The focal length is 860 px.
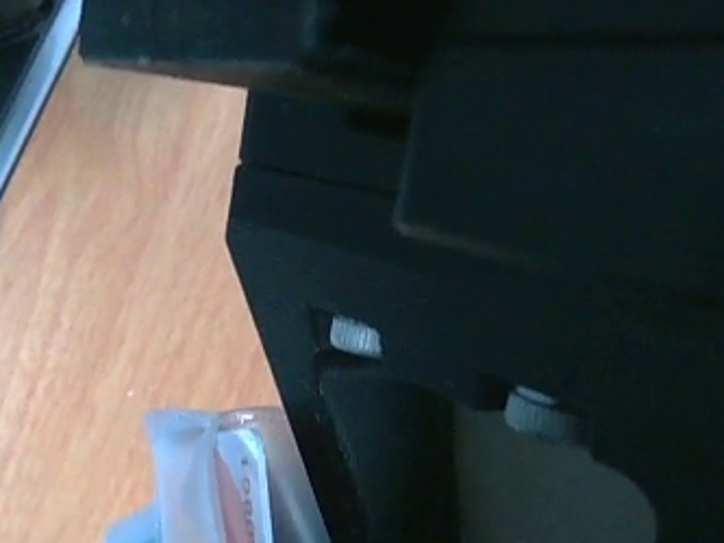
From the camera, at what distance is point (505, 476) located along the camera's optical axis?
0.088m

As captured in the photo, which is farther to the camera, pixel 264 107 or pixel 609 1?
pixel 264 107

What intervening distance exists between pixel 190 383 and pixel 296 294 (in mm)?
258

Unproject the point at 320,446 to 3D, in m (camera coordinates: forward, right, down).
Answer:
(0.087, -0.004, 0.018)

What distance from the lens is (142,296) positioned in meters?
0.330

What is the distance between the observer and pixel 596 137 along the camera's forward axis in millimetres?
35

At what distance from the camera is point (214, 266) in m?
0.345

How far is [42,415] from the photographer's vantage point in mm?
303

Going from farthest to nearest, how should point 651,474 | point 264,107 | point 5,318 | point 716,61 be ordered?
1. point 5,318
2. point 264,107
3. point 651,474
4. point 716,61

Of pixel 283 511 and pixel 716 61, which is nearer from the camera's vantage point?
pixel 716 61

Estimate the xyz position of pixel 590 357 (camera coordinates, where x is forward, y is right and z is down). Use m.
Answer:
(0.055, 0.014, 0.005)

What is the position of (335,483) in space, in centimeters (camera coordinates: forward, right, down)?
(8.7, -0.3, 2.2)

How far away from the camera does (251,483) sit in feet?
0.314

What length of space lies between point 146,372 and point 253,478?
0.784 ft

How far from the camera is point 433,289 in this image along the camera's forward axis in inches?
2.59

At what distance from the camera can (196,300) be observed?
33.9cm

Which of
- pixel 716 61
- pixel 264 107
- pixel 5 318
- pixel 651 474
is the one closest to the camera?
pixel 716 61

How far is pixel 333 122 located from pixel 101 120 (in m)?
0.292

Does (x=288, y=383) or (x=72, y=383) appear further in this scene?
(x=72, y=383)

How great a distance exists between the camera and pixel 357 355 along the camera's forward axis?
85mm

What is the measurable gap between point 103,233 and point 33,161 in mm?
39

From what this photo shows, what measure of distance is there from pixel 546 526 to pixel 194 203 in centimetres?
28.3

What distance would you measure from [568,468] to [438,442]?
0.050ft
